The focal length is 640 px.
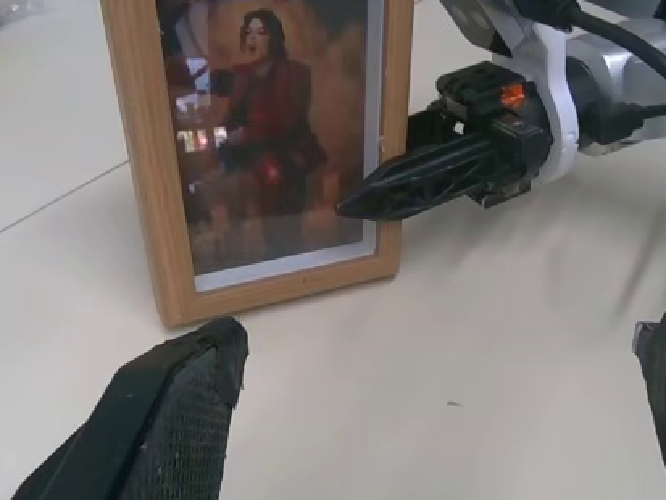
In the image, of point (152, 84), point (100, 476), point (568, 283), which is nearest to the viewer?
point (100, 476)

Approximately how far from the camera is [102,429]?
0.069 m

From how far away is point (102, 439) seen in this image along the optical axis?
0.067 metres

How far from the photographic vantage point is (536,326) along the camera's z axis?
315 millimetres

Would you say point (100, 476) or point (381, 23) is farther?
point (381, 23)

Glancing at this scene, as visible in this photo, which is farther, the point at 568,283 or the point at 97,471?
the point at 568,283

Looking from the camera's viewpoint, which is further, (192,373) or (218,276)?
(218,276)

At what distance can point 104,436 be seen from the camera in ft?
0.222

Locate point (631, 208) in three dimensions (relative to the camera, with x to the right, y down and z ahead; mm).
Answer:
(188, -26, 391)

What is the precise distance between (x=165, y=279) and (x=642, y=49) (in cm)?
21.5

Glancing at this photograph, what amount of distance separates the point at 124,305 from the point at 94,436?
0.808 ft

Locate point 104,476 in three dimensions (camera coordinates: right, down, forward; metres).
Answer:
(-0.022, 0.022, 0.063)

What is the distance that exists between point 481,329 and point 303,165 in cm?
11.8

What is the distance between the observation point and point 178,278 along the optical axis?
277mm

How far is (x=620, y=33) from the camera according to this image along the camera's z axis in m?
0.246

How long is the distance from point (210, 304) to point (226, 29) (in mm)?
115

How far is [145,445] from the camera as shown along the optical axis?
2.63 inches

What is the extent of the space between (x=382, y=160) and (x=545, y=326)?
121mm

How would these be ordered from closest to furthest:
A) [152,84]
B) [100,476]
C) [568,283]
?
[100,476] → [152,84] → [568,283]

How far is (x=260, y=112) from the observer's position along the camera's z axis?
0.855 feet

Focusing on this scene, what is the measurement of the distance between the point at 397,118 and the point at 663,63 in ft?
0.360

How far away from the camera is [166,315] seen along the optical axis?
28.5cm

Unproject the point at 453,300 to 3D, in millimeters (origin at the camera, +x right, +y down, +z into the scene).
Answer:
(62, 26, 322)
